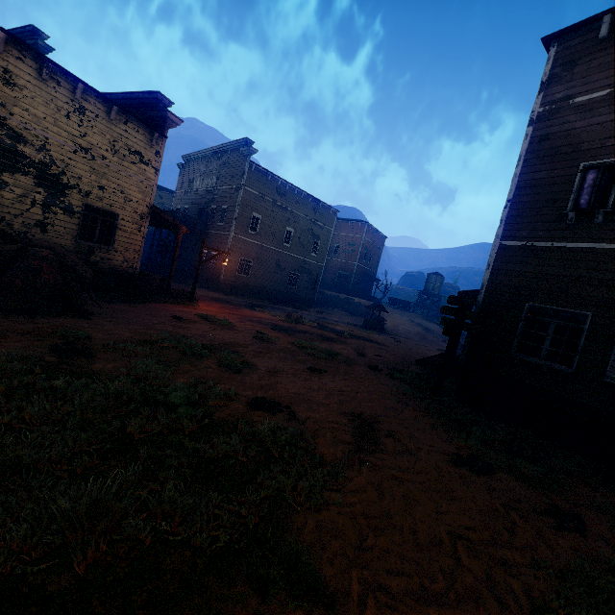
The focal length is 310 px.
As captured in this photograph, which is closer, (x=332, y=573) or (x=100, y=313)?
(x=332, y=573)

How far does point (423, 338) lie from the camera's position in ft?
103

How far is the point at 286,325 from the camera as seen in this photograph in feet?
54.9

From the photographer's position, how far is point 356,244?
4588 cm

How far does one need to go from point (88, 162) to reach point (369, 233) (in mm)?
39737

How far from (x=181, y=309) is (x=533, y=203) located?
43.4 feet

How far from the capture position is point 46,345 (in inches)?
239

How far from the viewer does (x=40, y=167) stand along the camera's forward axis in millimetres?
10047

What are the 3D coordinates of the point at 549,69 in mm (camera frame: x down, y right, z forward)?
(-7003, 7116, 9055)

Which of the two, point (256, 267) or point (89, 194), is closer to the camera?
point (89, 194)

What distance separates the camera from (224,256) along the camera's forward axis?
85.1ft

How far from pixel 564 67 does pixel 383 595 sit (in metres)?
13.0

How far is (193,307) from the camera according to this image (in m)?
15.1

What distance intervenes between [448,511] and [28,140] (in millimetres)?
14280

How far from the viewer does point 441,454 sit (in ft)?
17.6

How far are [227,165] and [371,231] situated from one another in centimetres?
2570

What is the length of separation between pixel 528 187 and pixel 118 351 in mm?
11752

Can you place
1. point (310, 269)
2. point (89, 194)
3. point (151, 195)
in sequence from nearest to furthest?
point (89, 194) → point (151, 195) → point (310, 269)

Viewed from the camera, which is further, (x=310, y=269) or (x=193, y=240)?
(x=310, y=269)

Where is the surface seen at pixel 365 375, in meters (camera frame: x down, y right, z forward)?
(2.17, 1.86, 9.84)

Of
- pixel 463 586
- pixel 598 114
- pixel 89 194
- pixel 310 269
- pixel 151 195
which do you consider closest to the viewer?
pixel 463 586

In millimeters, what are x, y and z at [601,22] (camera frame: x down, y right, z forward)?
(-7630, 7861, 8234)

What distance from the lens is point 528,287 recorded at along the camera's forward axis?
860cm
